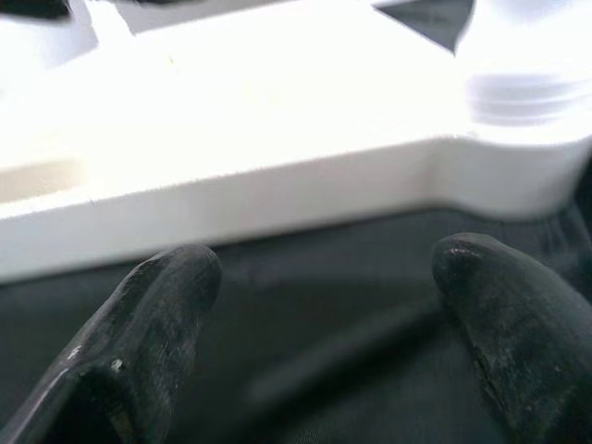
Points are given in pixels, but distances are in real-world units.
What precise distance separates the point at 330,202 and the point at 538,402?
11.0cm

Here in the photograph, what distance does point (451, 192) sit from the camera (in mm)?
160

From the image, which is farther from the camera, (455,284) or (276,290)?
(276,290)

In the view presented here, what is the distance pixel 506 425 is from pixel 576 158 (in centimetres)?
10.5

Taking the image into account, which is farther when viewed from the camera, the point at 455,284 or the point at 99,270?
the point at 99,270

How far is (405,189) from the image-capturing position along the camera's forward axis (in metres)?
0.16

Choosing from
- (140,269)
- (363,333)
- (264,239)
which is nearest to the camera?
(140,269)

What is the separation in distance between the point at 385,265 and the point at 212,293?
0.251 feet

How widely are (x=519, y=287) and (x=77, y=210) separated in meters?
0.16

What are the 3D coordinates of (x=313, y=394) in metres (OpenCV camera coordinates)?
(0.005, 0.052, 0.110)

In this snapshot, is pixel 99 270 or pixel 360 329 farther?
pixel 99 270

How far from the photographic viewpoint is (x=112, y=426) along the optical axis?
0.196ft

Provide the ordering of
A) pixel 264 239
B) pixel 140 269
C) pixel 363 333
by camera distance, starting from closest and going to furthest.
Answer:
pixel 140 269 → pixel 363 333 → pixel 264 239

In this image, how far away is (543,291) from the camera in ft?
0.21

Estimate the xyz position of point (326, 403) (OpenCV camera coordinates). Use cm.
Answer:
(0.9, 5.3, 10.7)

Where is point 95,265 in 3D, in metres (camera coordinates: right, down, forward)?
(-0.091, 0.021, 0.170)

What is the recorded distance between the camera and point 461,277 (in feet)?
0.28

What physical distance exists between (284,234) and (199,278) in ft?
0.28

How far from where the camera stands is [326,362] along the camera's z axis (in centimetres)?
11.6

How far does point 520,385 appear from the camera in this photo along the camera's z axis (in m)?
0.07

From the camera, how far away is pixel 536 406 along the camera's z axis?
0.06m

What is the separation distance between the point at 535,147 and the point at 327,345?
0.10 meters

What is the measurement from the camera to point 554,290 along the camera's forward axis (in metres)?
0.07
